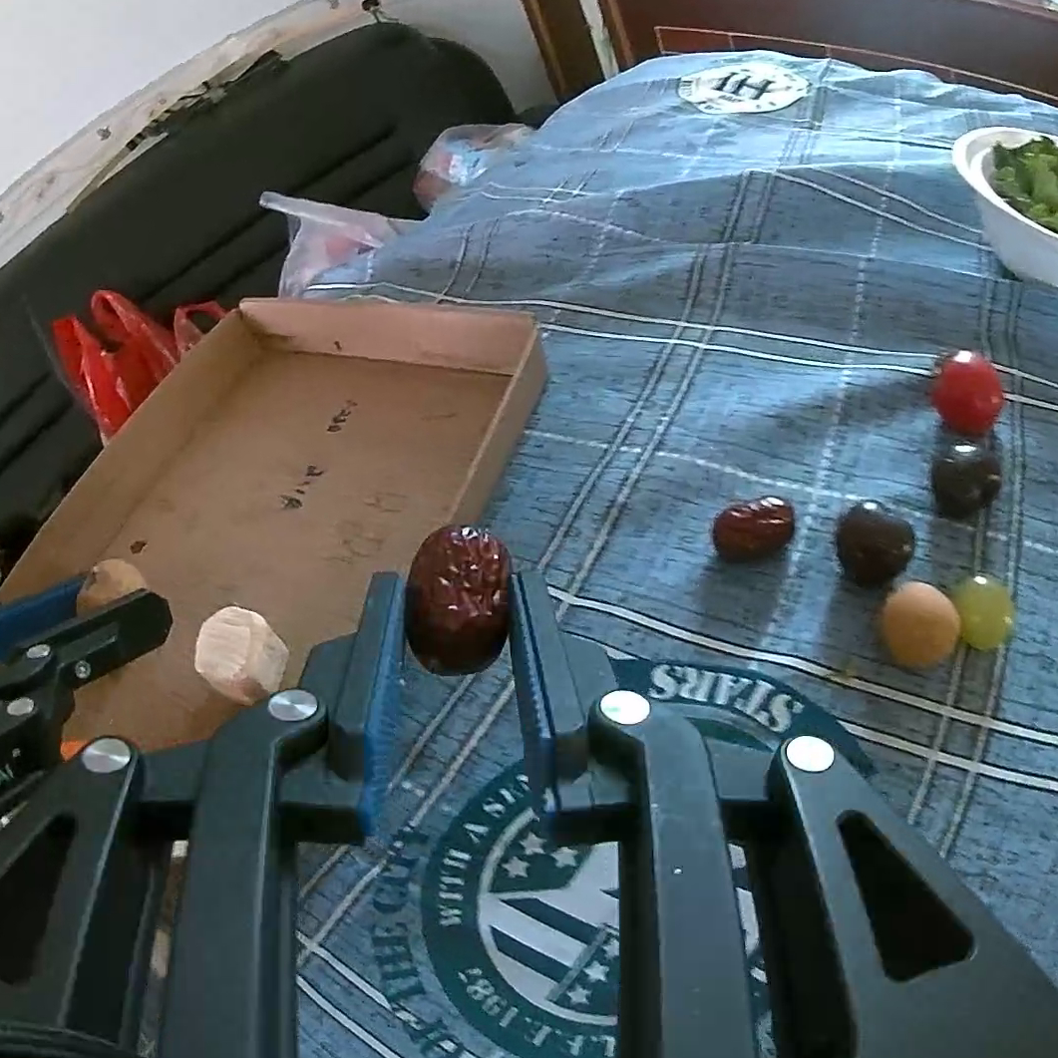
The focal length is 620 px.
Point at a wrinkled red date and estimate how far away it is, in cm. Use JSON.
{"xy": [459, 611], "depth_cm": 11.6}
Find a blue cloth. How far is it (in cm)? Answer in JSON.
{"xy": [810, 339], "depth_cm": 24.9}
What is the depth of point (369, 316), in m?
0.324
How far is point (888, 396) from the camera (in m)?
0.209
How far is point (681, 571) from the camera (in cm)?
20.1
